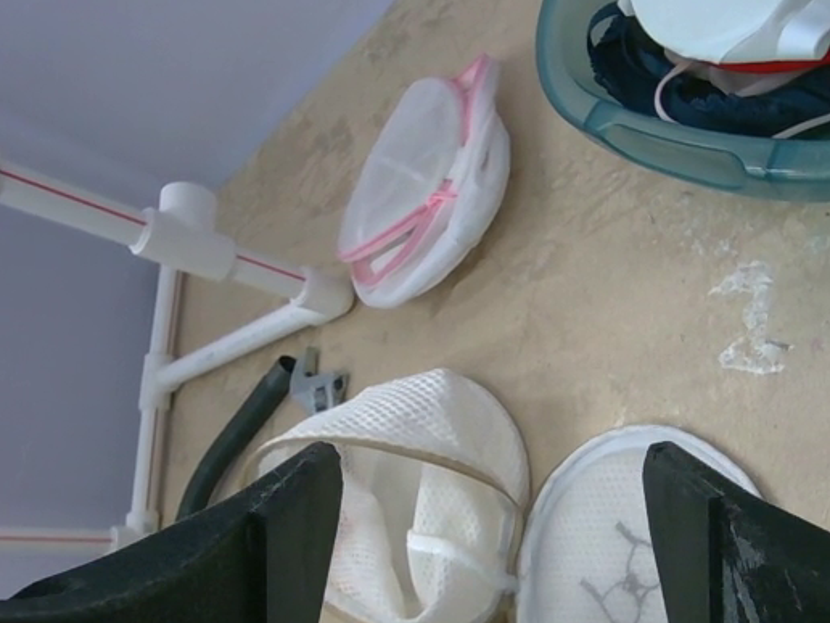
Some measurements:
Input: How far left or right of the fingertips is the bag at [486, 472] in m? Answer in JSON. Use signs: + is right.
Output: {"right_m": -0.005}
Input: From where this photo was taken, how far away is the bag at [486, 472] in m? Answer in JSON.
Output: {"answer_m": 0.387}
